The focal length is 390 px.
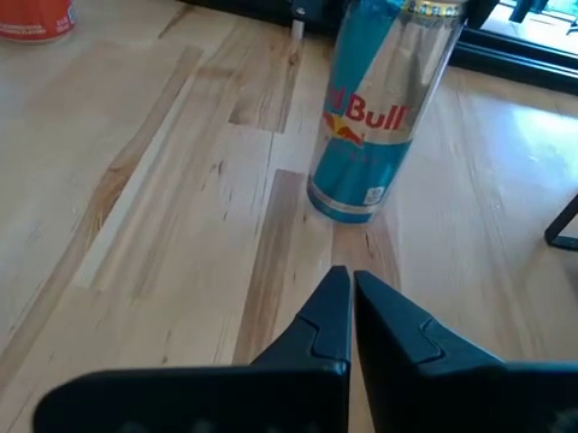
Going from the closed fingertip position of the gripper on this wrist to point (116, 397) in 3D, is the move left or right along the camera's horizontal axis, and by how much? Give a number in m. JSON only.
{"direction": "left", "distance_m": 0.035}

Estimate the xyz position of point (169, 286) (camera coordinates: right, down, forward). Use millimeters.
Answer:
(-62, 37, 211)

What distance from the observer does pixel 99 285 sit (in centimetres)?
20.7

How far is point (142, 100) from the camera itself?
0.306 metres

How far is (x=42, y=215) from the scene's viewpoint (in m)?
0.229

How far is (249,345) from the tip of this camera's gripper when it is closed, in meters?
0.107

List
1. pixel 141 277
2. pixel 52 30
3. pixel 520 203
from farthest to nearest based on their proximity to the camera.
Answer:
pixel 52 30
pixel 520 203
pixel 141 277

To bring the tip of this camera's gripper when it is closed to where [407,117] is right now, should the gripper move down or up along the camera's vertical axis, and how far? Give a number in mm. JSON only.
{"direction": "up", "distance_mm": 69}

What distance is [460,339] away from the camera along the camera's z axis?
0.063 meters

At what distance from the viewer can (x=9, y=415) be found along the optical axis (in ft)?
0.547

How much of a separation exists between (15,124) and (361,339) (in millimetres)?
283

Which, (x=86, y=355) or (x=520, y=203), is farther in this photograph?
(x=520, y=203)

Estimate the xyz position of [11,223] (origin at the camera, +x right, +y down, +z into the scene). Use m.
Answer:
(-0.150, 0.004, 0.223)

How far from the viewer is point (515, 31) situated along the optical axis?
48.3 cm

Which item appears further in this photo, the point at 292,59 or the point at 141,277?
the point at 292,59

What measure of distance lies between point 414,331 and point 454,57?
0.433m

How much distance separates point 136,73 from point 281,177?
156 mm

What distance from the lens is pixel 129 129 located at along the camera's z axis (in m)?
0.284

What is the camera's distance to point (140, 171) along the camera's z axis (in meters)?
0.260

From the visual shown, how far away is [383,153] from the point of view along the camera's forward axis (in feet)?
0.683

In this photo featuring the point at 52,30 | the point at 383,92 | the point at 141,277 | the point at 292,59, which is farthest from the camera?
the point at 292,59

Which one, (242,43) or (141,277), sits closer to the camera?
(141,277)

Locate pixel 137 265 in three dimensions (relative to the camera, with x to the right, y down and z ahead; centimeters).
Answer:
(-8.0, 2.6, 21.7)

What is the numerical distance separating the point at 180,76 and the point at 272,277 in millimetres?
204

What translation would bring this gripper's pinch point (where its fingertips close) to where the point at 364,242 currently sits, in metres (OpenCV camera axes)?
(0.029, -0.002, 0.140)

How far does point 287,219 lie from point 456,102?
23.9 centimetres

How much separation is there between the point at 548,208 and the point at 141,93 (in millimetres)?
333
